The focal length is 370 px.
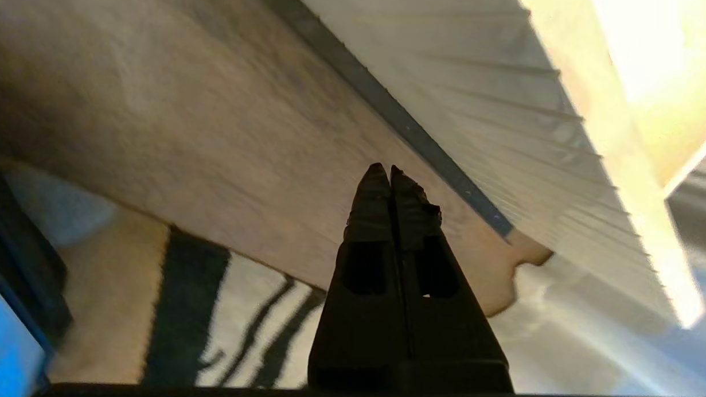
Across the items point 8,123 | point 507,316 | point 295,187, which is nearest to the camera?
point 8,123

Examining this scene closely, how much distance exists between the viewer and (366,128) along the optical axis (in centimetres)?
56.6

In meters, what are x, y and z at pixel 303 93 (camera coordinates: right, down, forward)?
(-0.068, -0.143, 0.503)

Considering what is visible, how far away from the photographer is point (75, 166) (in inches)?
16.48

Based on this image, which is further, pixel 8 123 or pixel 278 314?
pixel 278 314

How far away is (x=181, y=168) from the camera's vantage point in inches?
18.51

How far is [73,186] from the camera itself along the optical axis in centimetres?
42.4

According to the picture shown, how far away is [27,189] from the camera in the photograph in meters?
0.41

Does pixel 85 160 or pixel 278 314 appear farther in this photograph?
pixel 278 314

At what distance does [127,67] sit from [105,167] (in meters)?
0.12

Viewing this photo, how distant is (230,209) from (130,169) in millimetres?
132

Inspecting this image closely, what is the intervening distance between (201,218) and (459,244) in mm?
501

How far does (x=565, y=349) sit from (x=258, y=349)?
24.70 inches

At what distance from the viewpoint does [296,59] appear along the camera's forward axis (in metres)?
0.48

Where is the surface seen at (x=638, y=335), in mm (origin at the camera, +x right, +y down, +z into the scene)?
(540, 260, 689)

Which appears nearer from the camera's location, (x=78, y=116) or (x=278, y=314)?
(x=78, y=116)

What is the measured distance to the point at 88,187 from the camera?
432 mm

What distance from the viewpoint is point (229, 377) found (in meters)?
0.62

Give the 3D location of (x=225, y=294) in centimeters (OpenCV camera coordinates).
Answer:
(-19.6, 14.7, 56.2)

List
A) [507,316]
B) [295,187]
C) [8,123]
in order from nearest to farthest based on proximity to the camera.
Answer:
[8,123] → [295,187] → [507,316]

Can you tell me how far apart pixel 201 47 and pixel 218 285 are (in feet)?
1.08

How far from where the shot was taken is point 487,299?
0.87 meters

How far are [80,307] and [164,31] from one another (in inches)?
14.31
